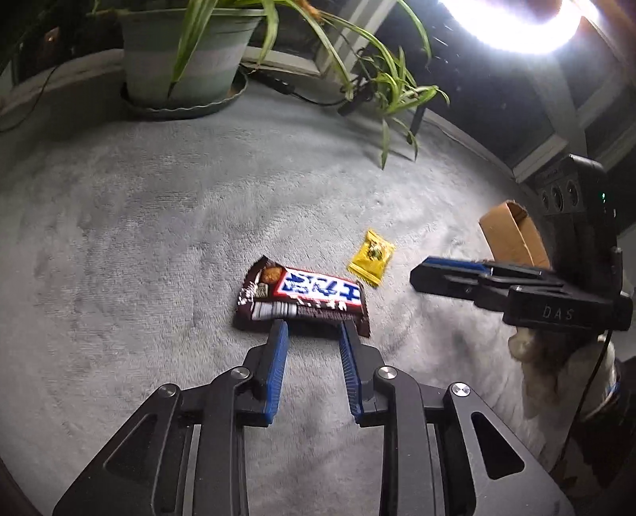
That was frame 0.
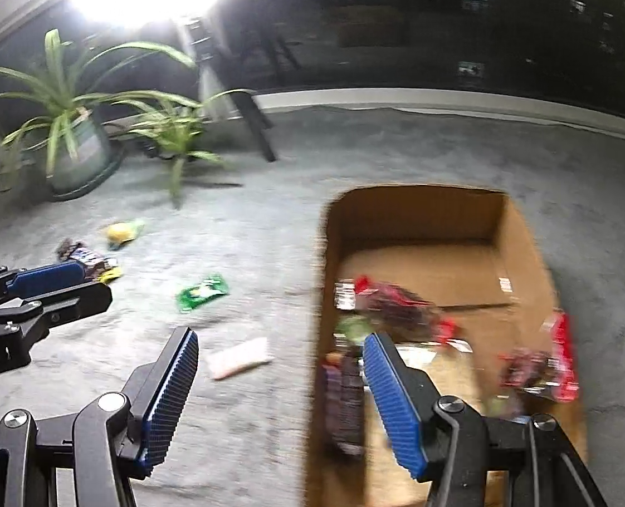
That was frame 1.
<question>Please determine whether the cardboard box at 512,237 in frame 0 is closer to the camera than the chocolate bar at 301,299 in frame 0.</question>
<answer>No</answer>
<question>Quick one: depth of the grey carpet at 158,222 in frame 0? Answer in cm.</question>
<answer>~14.0 cm</answer>
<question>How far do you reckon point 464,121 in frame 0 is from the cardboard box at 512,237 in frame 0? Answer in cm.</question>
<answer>~42.9 cm</answer>
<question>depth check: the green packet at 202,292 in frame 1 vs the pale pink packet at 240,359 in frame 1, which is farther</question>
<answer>The green packet</answer>
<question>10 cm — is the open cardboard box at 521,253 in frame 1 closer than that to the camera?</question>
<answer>No</answer>
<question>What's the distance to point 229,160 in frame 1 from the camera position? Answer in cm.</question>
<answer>~44.9 cm</answer>
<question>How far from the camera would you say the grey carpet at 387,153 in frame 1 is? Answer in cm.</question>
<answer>~42.4 cm</answer>
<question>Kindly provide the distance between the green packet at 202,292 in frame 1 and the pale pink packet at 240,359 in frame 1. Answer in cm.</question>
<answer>~8.2 cm</answer>
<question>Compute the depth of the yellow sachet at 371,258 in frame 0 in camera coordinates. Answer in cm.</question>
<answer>~19.3 cm</answer>
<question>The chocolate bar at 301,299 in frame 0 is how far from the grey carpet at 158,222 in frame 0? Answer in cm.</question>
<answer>~10.9 cm</answer>
